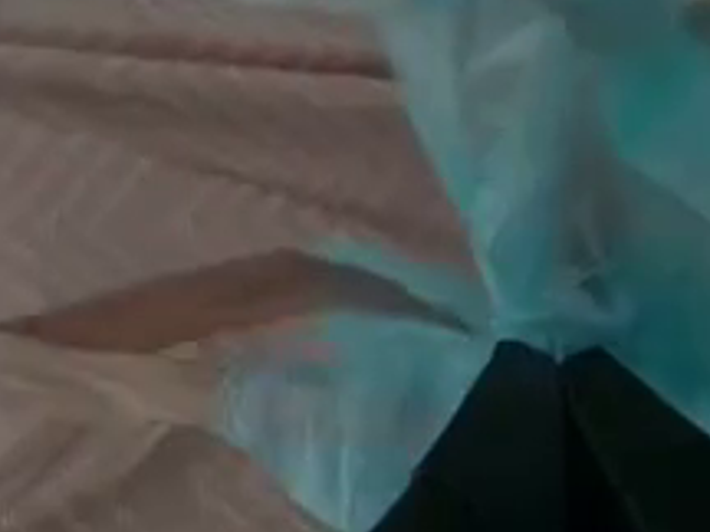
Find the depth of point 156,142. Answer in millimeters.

1469 mm.

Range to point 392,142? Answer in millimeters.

1591 mm.

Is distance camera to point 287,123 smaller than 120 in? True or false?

True.

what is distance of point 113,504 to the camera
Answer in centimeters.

121.0 cm.

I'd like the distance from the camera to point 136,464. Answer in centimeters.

124.0 cm.

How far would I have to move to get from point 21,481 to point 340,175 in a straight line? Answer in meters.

0.601 m.

